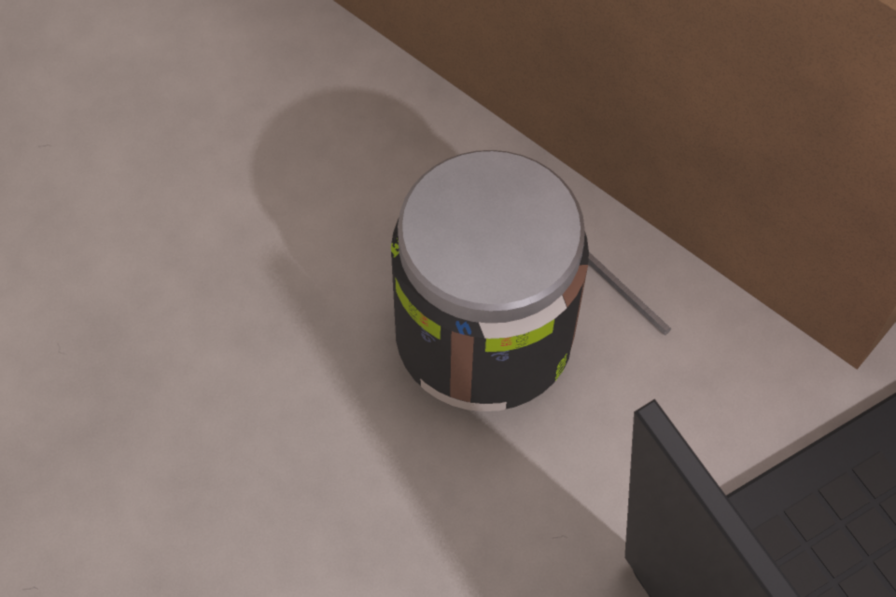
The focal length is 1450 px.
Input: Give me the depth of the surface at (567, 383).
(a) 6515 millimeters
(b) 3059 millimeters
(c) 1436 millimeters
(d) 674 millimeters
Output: (d)
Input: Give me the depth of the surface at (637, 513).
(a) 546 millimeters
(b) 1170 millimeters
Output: (a)
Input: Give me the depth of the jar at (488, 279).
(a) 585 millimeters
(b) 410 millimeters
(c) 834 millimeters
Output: (a)
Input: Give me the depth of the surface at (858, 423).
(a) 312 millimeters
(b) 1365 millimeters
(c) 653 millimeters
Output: (c)
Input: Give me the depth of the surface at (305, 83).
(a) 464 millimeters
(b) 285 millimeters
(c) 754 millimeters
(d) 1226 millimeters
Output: (c)
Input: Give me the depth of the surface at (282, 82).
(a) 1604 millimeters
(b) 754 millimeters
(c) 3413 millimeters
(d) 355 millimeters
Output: (b)
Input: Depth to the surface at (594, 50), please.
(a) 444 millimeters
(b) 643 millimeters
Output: (b)
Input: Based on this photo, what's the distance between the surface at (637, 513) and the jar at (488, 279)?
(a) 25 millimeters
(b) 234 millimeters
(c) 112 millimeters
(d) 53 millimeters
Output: (c)
